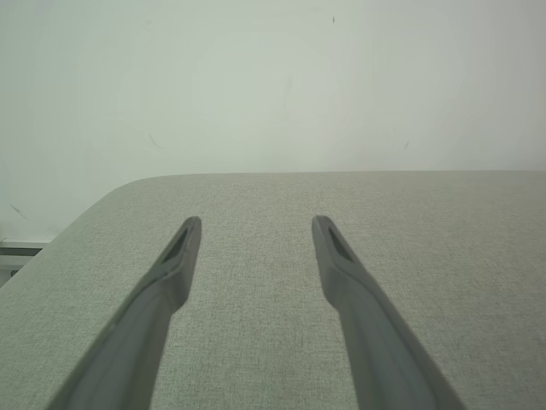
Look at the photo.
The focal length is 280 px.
Operator: How far away does the spot at pixel (310, 365) sit from the point where this was shot? Use millimetres.
Robot: 196 mm
Operator: Tell me which of the spot at pixel (460, 380) and the spot at pixel (151, 88) is more distant from the lens.
Robot: the spot at pixel (151, 88)
Operator: What distance separates the spot at pixel (214, 348) from the camera? Use millimetres.
Robot: 205 mm
Operator: How far back from the lens is the spot at pixel (53, 77)? Use millimetres.
Robot: 588 mm
Operator: What distance is there between the spot at pixel (460, 380) and the spot at pixel (151, 88)? Use millimetres.
Robot: 691 mm
Operator: Given the spot at pixel (376, 21) and the spot at pixel (80, 218), return the one closer to the camera.
Robot: the spot at pixel (80, 218)
